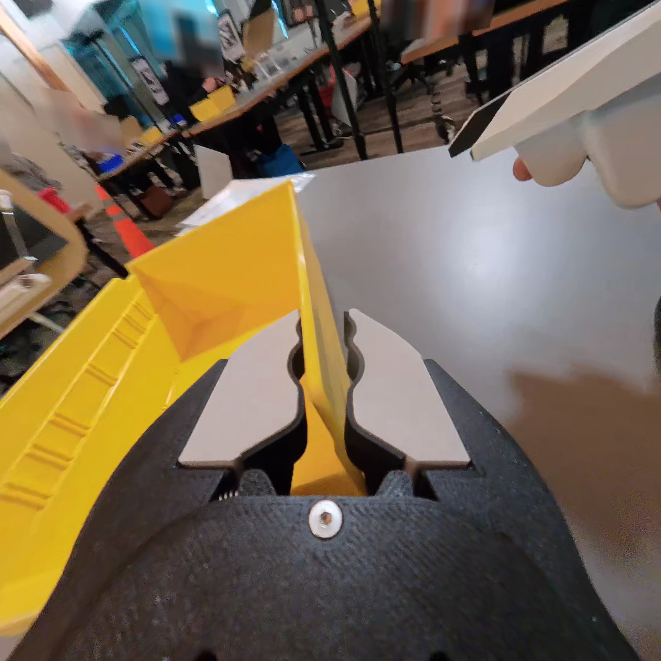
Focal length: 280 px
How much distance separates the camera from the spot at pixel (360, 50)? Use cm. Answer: 298.1 cm
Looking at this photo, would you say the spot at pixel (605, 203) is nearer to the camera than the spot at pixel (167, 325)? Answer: yes
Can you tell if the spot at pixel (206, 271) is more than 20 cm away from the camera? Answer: yes
